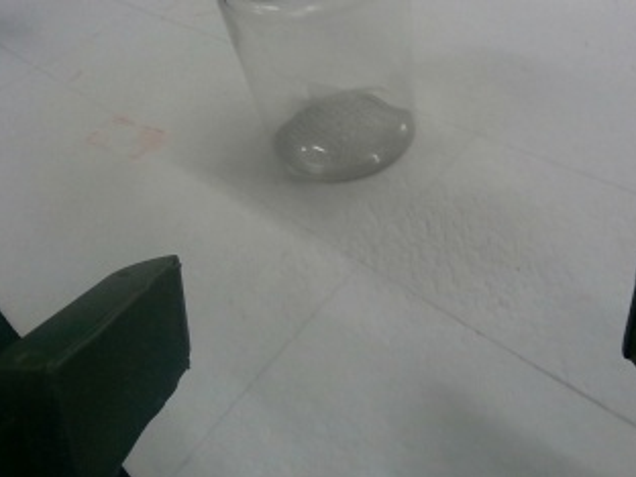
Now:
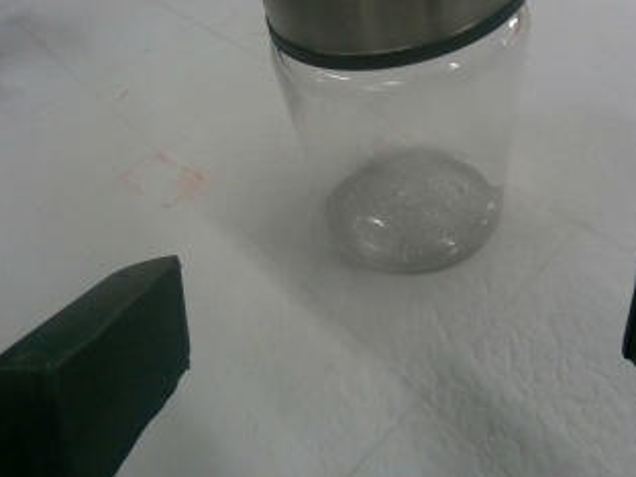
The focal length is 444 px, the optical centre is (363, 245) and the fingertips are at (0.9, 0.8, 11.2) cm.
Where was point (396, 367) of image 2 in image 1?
[339, 246]
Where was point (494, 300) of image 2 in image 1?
[412, 192]
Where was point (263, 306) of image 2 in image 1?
[228, 219]
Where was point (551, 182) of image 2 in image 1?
[452, 106]
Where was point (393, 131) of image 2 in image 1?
[320, 64]
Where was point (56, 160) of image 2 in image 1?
[21, 132]
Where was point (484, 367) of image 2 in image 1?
[406, 237]
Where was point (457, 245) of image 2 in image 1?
[380, 157]
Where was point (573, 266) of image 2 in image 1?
[471, 161]
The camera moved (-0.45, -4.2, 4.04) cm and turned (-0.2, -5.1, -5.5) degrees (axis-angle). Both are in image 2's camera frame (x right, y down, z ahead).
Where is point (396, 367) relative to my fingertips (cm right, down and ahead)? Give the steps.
Same point in image 1: (339, 246)
Lens distortion: small
Without the rotation = (339, 246) rotated by (0.2, 5.1, 5.5) degrees = (379, 244)
Parallax in y = 244 - 367 = -123 px
Pixels from centre = 244 - 245 = -1 px
Depth = (focal length · move down - pixels from centre · move ahead) / parallax = (444 · (-4.2) - (-1) · 4.04) / (-123) = (-1864.8 - (-4.04)) / (-123) = -1860.76 / (-123) = 15.1 cm
Right of the camera = (x - centre x) · depth / focal length = (396 - 363) · 15.1 / 444 = 1.1 cm
Down from the camera = (y - centre y) · depth / focal length = (367 - 245) · 15.1 / 444 = 4.1 cm
Offset = (right, down, depth) - fingertips = (1.1, 4.1, 15.1) - (0.9, 0.8, 11.2) = (0.2, 3.3, 3.9) cm
Between the fingers? no
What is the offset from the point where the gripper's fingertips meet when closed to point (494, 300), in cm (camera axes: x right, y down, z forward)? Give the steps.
Same point in image 1: (412, 192)
Lens distortion: small
Without the rotation = (412, 192) rotated by (0.2, 5.1, 5.5) degrees = (458, 197)
Parallax in y = 197 - 300 = -103 px
Pixels from centre = 197 - 245 = -48 px
Depth = (focal length · move down - pixels from centre · move ahead) / parallax = (444 · (-4.2) - (-48) · 4.04) / (-103) = (-1864.8 - (-193.92)) / (-103) = -1670.88 / (-103) = 16.2 cm
Right of the camera = (x - centre x) · depth / focal length = (494 - 363) · 16.2 / 444 = 4.8 cm
Down from the camera = (y - centre y) · depth / focal length = (300 - 245) · 16.2 / 444 = 2.0 cm
Offset = (right, down, depth) - fingertips = (4.8, 2.0, 16.2) - (0.9, 0.8, 11.2) = (3.9, 1.2, 5.0) cm
Between the fingers? no
